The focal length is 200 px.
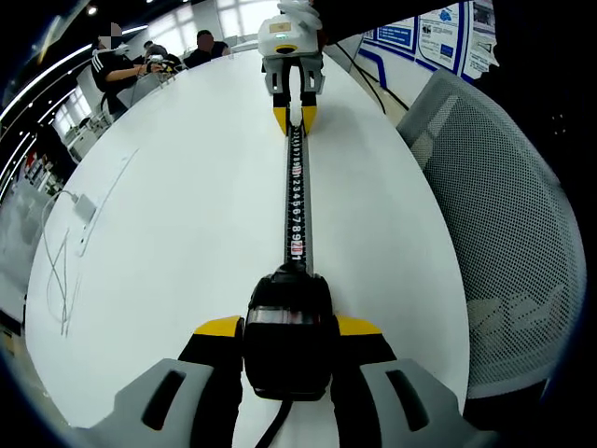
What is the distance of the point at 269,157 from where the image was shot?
267 mm

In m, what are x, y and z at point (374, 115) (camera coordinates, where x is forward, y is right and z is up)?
(0.321, 0.159, 0.220)

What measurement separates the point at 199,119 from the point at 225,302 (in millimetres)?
408

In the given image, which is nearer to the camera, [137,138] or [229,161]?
[229,161]

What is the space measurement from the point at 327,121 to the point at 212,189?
0.227 m

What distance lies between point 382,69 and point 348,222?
3.139 m

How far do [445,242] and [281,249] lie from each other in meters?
0.191

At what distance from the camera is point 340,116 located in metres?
0.321

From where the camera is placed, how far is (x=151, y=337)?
0.144 meters

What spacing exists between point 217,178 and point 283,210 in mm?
111

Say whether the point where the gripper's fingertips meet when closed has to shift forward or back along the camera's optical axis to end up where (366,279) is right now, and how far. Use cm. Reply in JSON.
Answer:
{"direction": "forward", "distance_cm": 5.3}

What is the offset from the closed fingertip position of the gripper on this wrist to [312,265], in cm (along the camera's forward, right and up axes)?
(6.5, 1.4, 2.3)

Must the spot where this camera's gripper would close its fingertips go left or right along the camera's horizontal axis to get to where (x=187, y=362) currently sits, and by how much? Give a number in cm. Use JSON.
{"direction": "left", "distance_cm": 4.7}

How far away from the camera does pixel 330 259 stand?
183 millimetres

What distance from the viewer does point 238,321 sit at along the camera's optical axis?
0.094m

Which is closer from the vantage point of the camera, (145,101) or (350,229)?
(350,229)

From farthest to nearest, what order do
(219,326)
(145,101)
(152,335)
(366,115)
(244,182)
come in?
1. (145,101)
2. (366,115)
3. (244,182)
4. (152,335)
5. (219,326)

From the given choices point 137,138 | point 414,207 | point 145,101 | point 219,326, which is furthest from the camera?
point 145,101

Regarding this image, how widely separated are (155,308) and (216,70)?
105.9 cm

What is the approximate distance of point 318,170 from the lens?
0.247 meters

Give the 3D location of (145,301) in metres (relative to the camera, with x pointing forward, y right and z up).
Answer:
(0.167, -0.168, -0.084)

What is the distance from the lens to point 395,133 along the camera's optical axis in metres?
0.285

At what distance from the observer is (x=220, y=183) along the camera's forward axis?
24.9 centimetres

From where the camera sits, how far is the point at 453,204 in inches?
8.22

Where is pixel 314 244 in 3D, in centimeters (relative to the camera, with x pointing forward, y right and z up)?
(19.3, 2.0, -1.7)

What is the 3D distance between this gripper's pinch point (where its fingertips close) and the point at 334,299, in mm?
57

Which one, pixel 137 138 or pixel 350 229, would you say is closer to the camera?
pixel 350 229
